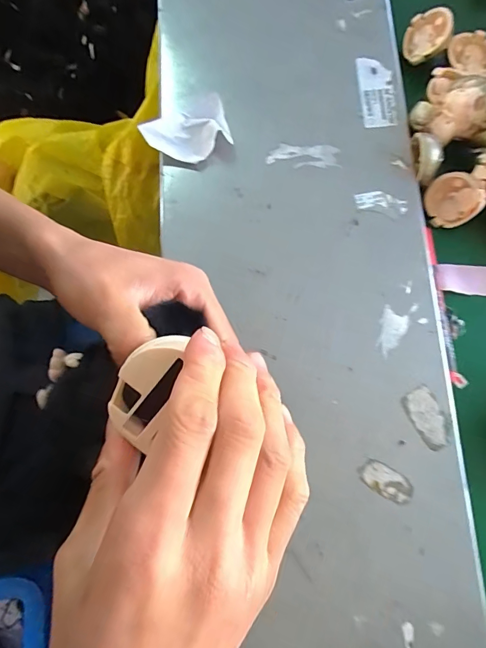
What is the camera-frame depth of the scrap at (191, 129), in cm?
38.2
